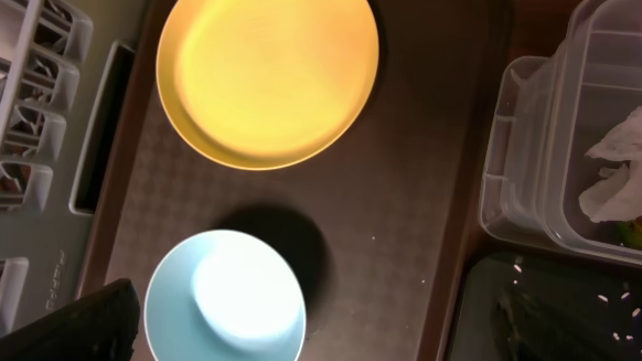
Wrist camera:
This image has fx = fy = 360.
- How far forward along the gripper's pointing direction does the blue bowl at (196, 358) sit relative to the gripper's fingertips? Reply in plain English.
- Depth-wise, along the approach, the blue bowl at (196, 358) lies in front of the fingers by 11.4 centimeters.
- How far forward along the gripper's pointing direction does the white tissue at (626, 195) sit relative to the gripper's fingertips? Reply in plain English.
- Depth-wise, along the approach, the white tissue at (626, 195) lies in front of the fingers by 12.9 centimeters.
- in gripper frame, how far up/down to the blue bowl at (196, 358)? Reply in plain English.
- The up/down offset of the blue bowl at (196, 358) from the tool axis, in the gripper's frame, is 15.9 centimeters down.
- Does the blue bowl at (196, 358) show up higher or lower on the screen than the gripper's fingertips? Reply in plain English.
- The blue bowl at (196, 358) is lower in the frame.
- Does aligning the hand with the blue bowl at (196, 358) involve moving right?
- No
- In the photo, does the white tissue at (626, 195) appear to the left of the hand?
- No
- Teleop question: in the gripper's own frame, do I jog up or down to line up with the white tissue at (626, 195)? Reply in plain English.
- In the end effector's frame, the vertical direction toward the white tissue at (626, 195) is down.
